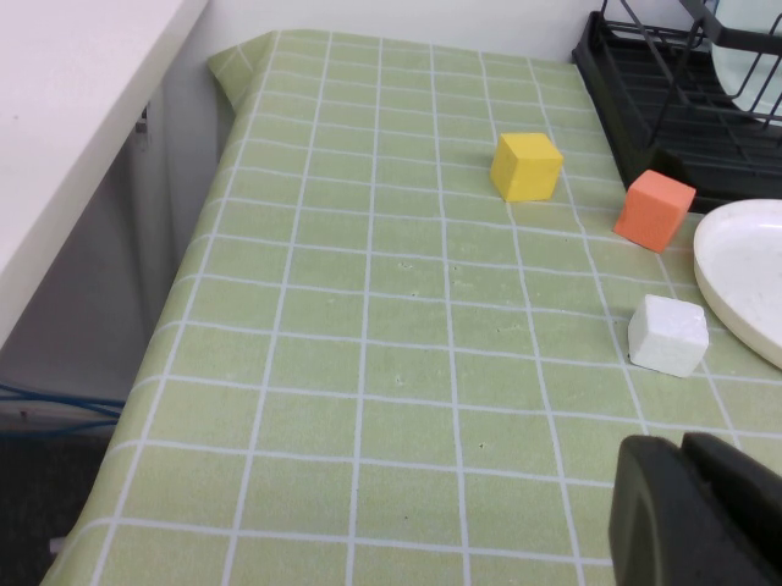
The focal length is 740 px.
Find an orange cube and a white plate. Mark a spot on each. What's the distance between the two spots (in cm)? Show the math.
Orange cube: at (657, 200), depth ≈ 50.2 cm
White plate: at (739, 237), depth ≈ 53.4 cm
Gap in the image plane ≈ 7.3 cm
Depth gap = 53.4 - 50.2 = 3.2 cm
Total distance = sqrt(gap in the image plane^2 + depth gap^2) = sqrt(7.3^2 + 3.2^2) = 8.0 cm
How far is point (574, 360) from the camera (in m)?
0.425
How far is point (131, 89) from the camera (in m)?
0.547
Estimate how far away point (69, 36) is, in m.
0.591
